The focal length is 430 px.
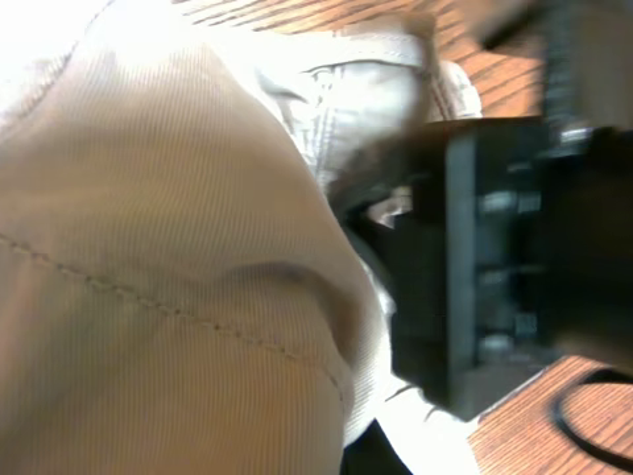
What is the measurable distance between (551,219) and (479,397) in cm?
4.2

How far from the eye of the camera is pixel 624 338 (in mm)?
81

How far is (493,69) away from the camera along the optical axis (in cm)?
22.7

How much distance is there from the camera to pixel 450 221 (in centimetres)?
8.3

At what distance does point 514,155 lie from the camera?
0.296ft

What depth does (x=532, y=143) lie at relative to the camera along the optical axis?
92mm

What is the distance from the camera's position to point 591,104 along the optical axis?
0.095 metres

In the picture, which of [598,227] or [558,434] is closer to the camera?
[598,227]

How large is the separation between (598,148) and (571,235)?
0.067ft

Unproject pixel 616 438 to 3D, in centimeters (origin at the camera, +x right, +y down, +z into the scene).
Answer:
(20.2, 13.5, 28.3)

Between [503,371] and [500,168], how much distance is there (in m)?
0.047

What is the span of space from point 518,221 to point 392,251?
0.028 m

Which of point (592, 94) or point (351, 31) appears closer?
point (592, 94)

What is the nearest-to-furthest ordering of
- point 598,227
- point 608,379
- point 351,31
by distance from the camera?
1. point 598,227
2. point 351,31
3. point 608,379

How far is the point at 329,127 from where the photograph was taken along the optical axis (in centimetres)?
19.8

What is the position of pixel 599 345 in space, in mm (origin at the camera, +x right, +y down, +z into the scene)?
(58, 22, 87)

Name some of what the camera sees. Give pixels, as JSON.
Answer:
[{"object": "ribbed beige fabric", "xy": [132, 264]}]

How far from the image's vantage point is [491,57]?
0.225 metres
